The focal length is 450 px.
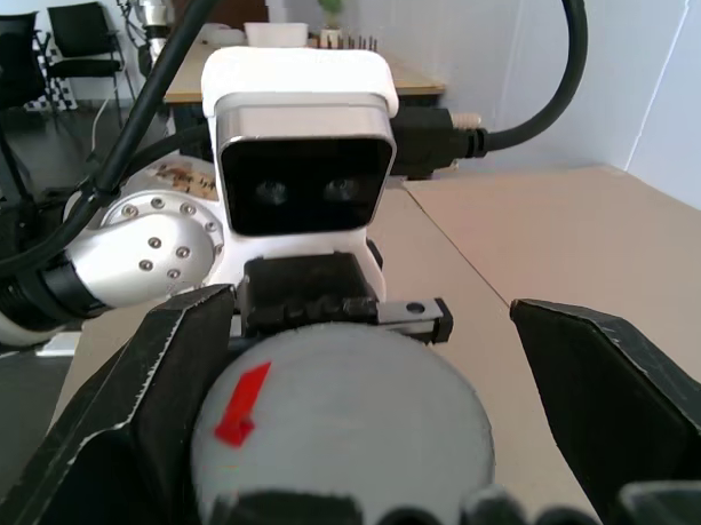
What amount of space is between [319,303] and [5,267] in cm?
14.7

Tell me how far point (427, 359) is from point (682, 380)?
4.2cm

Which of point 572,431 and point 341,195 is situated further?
point 341,195

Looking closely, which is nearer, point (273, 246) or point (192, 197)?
point (273, 246)

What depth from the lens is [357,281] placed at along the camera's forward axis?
0.14 meters

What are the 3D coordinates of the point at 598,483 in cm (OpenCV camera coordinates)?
(4.0, 3.6, 7.3)

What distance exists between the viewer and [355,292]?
0.13m

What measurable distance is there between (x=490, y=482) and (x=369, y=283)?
3.42 inches

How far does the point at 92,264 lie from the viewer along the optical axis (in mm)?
198

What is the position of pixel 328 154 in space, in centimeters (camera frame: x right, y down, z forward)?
(-0.5, -2.6, 11.2)

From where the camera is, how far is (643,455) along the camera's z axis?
0.210 ft

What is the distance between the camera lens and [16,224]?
19.2 cm

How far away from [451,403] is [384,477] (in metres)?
0.02

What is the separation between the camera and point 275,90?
10.7 centimetres

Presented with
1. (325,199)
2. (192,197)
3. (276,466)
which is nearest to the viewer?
(276,466)

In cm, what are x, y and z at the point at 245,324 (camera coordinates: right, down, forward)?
(-2.8, 1.7, 12.1)

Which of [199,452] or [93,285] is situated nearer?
[199,452]

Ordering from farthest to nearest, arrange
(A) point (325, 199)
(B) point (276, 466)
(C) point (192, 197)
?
(C) point (192, 197), (A) point (325, 199), (B) point (276, 466)

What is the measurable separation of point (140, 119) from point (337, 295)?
8.2 cm

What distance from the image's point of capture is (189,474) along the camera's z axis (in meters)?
0.07

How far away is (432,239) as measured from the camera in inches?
21.84

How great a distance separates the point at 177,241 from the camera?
0.641 feet
